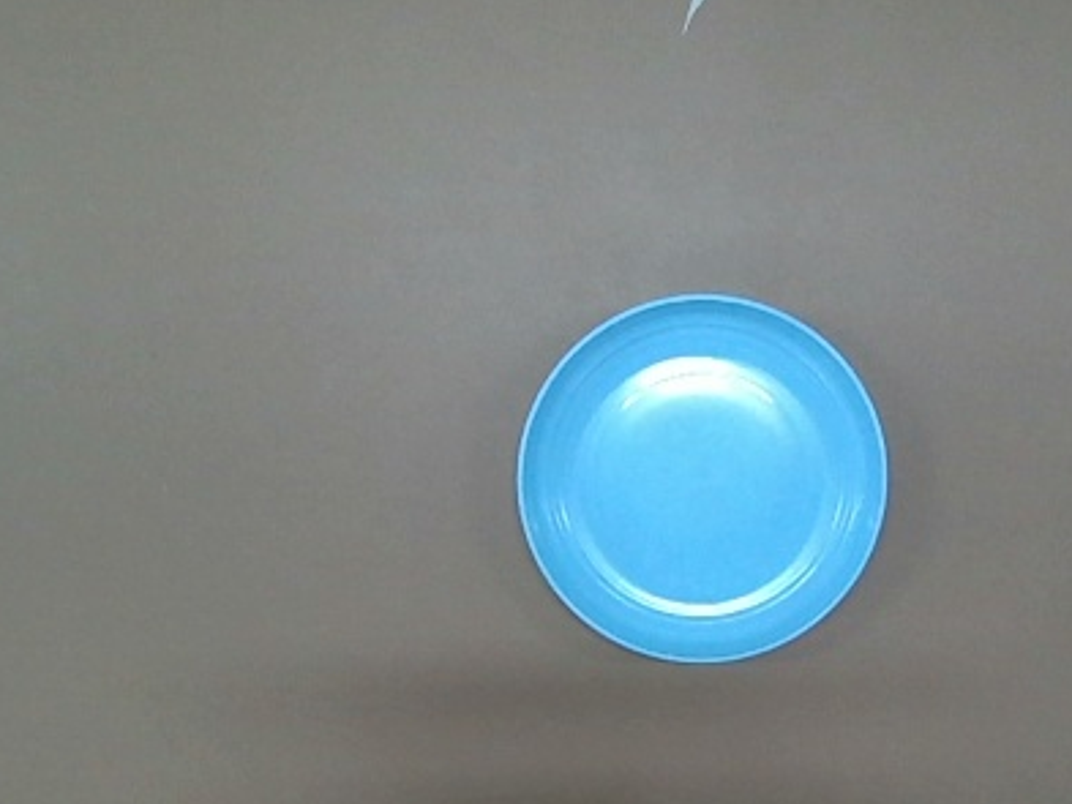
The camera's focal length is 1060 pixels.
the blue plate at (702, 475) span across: 19.8 centimeters.
